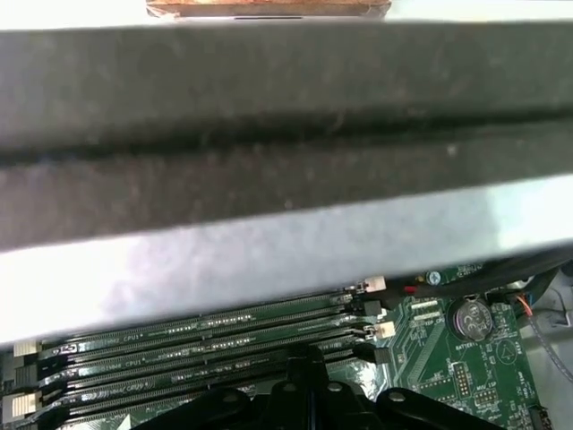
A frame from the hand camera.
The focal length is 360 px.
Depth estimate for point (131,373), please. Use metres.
Approximately 0.144 metres.
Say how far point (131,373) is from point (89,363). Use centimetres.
roughly 1.7 centimetres
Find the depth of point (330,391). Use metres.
Maybe 0.102 metres.
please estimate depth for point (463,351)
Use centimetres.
Estimated at 18.0 centimetres.
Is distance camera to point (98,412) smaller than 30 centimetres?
Yep.
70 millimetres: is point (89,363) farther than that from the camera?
Yep.
